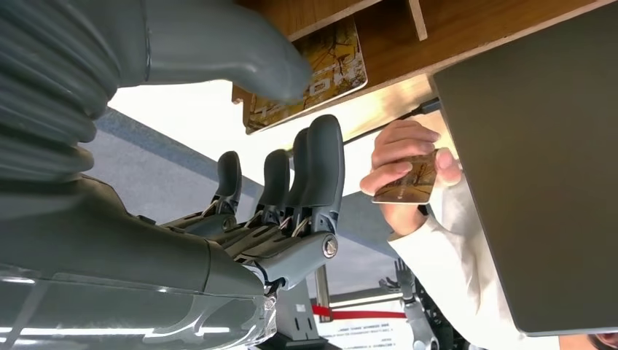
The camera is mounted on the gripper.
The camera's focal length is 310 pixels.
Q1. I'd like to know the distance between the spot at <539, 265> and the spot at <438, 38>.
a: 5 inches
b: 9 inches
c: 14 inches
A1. a

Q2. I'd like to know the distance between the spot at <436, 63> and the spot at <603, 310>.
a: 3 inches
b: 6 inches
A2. b

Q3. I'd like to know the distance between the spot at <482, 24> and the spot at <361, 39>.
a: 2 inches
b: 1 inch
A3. a

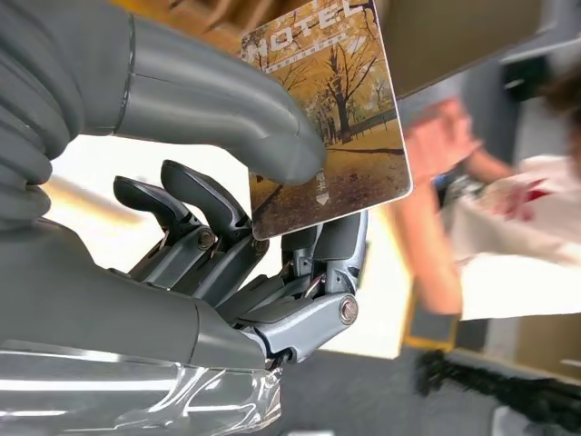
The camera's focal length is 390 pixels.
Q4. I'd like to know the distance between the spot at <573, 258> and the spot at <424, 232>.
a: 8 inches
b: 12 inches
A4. b

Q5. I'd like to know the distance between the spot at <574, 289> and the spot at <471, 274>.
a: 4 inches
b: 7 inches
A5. b

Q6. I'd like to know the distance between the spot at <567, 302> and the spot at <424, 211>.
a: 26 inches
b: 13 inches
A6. b

